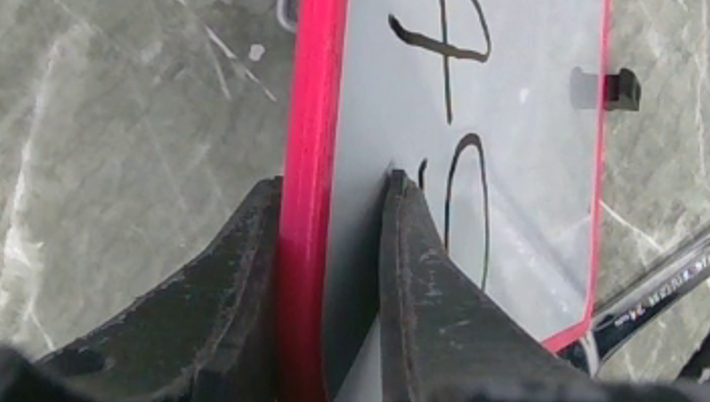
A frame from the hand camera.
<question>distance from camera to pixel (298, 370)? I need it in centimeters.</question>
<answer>~11.6 centimeters</answer>
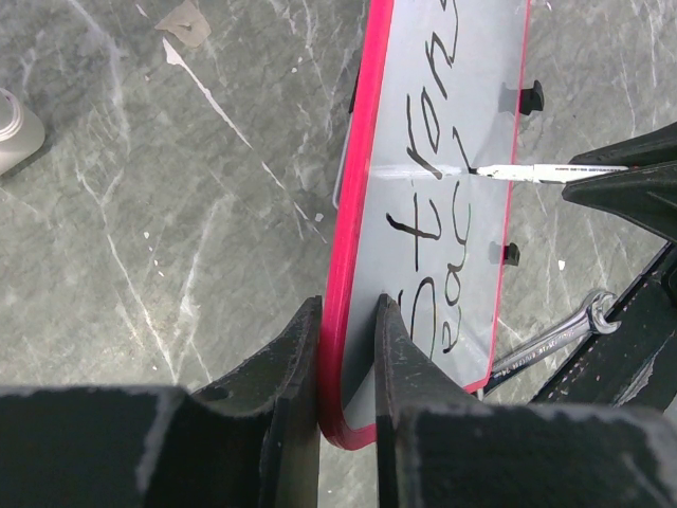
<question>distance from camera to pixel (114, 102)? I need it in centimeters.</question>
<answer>~33.8 centimeters</answer>
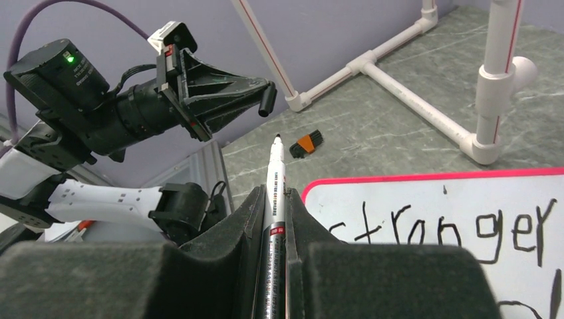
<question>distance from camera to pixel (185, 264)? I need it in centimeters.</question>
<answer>~4.2 centimeters</answer>
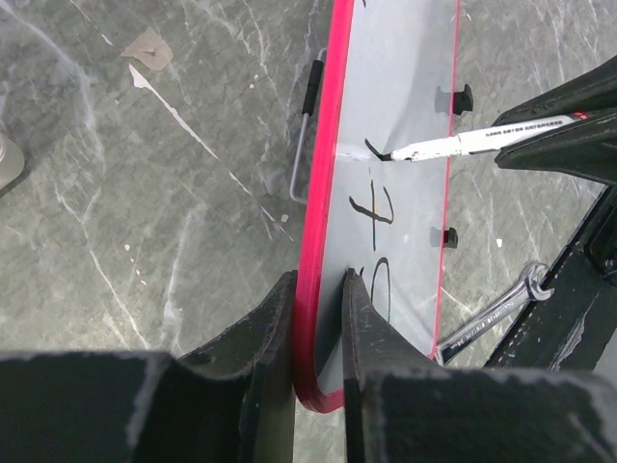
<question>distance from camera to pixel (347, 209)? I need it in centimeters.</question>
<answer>~14.0 centimeters</answer>
